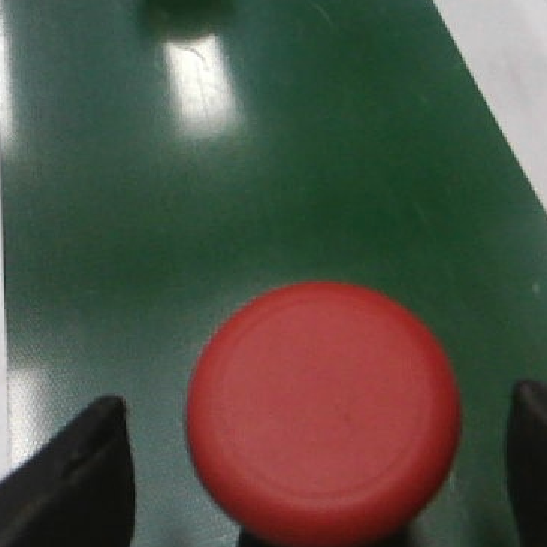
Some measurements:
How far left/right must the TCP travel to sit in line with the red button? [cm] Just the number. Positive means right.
-0.1
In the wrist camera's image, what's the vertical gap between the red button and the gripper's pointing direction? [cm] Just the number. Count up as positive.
+1.1
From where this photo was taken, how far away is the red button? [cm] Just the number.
11.0
